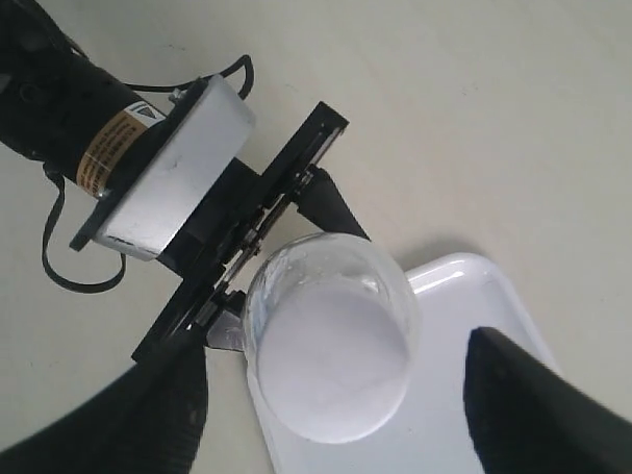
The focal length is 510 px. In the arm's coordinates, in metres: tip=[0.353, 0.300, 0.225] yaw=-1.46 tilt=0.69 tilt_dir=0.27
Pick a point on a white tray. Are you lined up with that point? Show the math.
White tray: at (422, 454)
Going straight down, the gripper lands at: (340, 370)
Offset right in the image ≈ 0.033 m
Offset up in the image ≈ -0.040 m
Image right, in the arm's axes = (cos(yaw), sin(yaw)) = (cos(-1.46), sin(-1.46)) = (0.111, -0.994)
Image up, in the arm's axes = (-sin(yaw), cos(yaw)) = (0.994, 0.111)
Move = offset right × image right + offset up × image up = 0.033 × (0.111, -0.994) + (-0.040) × (0.994, 0.111) = (-0.036, -0.037) m
Goal = tip + move = (0.353, 0.300) + (-0.036, -0.037) = (0.317, 0.263) m
Distance to move = √((-0.036)² + (-0.037)²) = 0.052 m
Lined up (within 0.02 m)? 0.052 ≥ 0.02, so no
